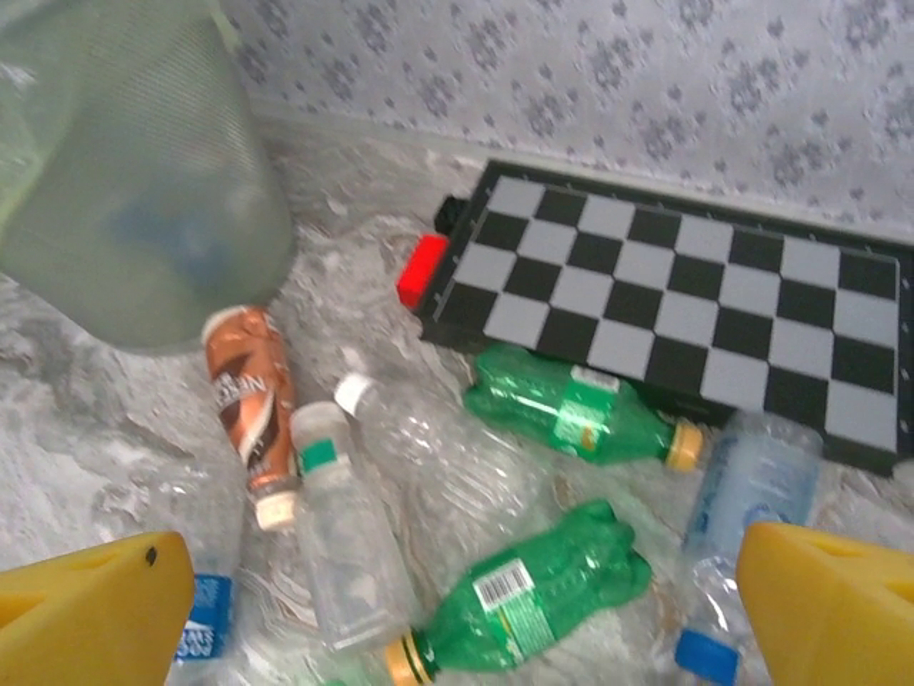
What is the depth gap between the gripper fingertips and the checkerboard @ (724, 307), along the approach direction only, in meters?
Approx. 0.315 m
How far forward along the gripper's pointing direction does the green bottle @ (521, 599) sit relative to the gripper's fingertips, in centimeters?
Approx. 14.9 cm
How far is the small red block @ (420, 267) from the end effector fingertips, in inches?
Approx. 15.4 in
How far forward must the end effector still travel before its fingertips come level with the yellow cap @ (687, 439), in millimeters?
Approx. 230 mm
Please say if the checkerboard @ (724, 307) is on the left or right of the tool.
Right
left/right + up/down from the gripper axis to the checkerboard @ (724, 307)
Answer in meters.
0.198 m right, then 0.080 m down
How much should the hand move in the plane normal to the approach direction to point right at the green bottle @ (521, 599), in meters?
0.035 m right, then 0.188 m down
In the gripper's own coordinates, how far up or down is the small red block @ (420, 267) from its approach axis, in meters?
0.071 m down
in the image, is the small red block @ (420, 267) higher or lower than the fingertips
Higher
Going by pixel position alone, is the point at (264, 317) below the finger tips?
No
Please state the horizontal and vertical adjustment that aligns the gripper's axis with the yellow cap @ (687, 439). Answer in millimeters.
149 mm right, then 139 mm down
